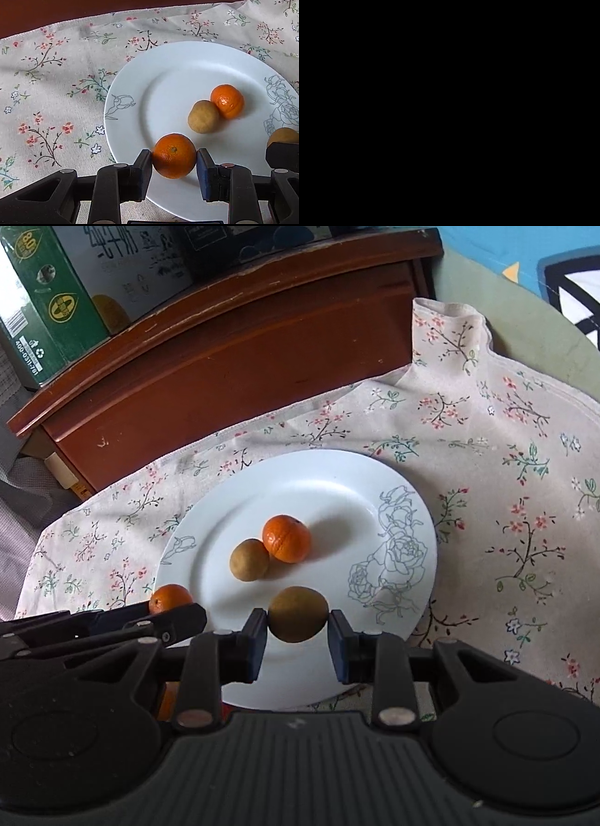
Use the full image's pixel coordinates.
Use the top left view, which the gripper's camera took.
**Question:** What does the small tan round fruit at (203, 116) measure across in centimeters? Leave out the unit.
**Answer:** 3

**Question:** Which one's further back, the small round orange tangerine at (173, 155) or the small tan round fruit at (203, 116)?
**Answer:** small tan round fruit

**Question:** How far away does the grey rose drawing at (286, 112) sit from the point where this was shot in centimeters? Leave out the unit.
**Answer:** 24

